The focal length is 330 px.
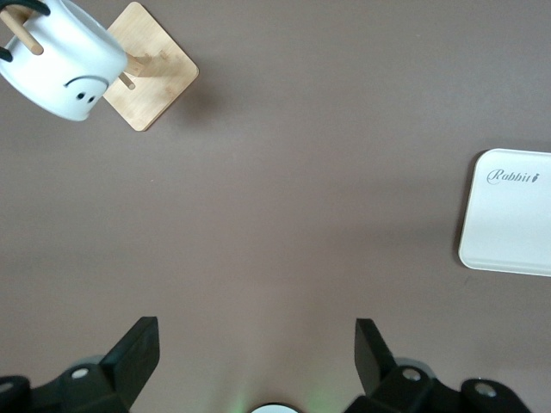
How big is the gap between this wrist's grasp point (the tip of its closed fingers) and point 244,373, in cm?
60.0

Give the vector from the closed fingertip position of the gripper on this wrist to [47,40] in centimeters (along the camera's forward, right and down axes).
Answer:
(12.6, -19.2, -21.1)

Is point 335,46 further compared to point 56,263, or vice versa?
point 56,263

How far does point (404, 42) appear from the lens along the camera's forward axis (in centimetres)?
56.1

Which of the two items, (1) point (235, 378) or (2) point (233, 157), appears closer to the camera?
(2) point (233, 157)

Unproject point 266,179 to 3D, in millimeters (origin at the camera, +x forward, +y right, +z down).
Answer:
(616, -22, -57)

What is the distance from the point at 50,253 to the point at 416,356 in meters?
0.764

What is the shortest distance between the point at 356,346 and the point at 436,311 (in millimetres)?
581

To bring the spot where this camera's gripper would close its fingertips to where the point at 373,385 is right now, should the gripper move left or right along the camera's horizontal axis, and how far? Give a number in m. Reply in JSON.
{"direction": "right", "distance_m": 0.044}

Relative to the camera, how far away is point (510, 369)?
0.656m

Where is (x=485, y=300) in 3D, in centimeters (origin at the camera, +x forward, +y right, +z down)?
(63.4, 39.8, 17.4)

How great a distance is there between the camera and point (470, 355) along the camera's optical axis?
656mm

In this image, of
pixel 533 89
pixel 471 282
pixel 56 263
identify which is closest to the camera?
pixel 533 89

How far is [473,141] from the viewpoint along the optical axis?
0.583 meters

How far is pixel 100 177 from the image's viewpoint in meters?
0.633

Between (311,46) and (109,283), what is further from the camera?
(109,283)

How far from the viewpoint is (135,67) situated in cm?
55.8

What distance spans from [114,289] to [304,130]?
0.491 m

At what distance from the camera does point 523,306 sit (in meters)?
0.632

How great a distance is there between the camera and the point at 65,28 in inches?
11.51

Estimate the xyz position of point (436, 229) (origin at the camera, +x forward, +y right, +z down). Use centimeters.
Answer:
(61.5, 29.4, 3.6)

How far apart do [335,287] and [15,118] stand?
0.685 meters

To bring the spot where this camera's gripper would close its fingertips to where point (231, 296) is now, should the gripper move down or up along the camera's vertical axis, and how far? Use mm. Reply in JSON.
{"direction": "down", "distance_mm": 109}

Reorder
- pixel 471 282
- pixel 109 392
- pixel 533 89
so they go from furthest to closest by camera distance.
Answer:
pixel 471 282, pixel 533 89, pixel 109 392

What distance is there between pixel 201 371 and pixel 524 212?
69.8 cm

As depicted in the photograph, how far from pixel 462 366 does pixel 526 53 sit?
1.920 ft

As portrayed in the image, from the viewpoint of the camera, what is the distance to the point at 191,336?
683 mm
